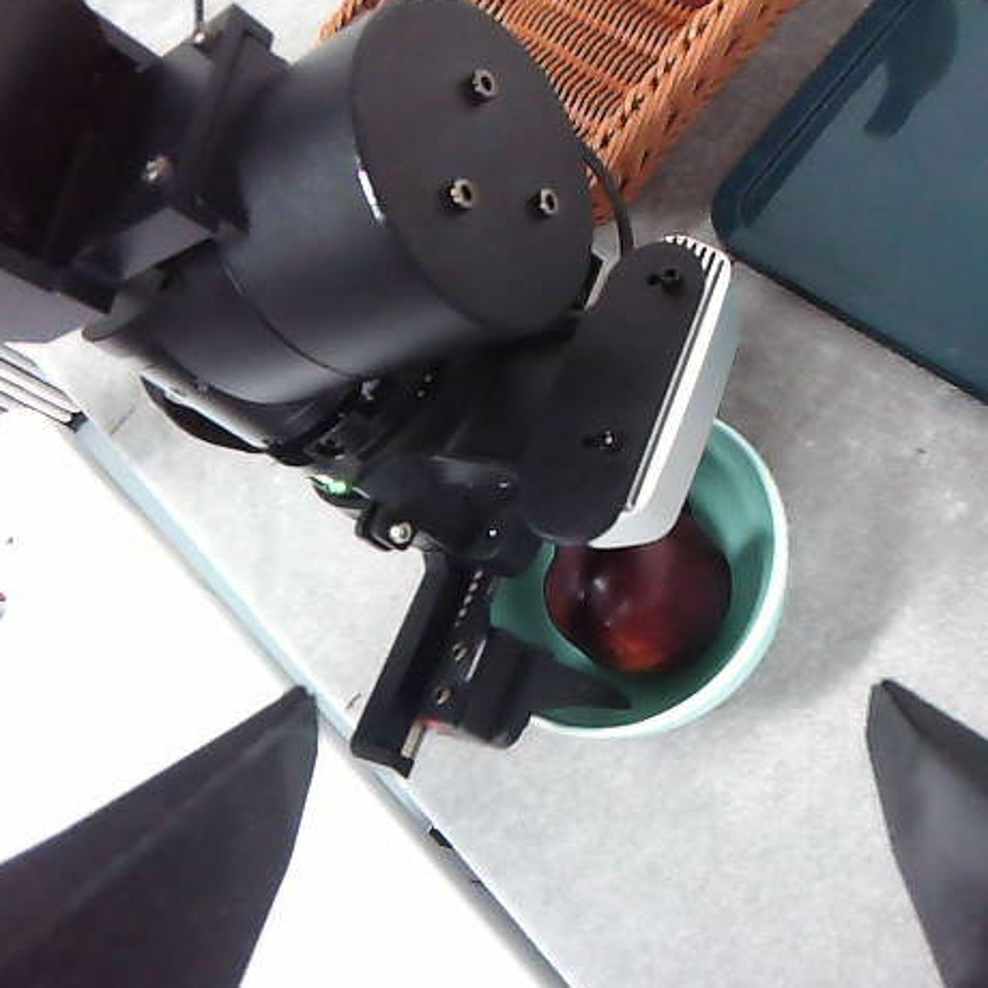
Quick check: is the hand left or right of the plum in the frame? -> left
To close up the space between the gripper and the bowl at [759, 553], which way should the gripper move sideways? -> right
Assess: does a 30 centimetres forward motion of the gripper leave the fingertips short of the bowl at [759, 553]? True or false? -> false
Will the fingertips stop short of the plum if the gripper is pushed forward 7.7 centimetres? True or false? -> true
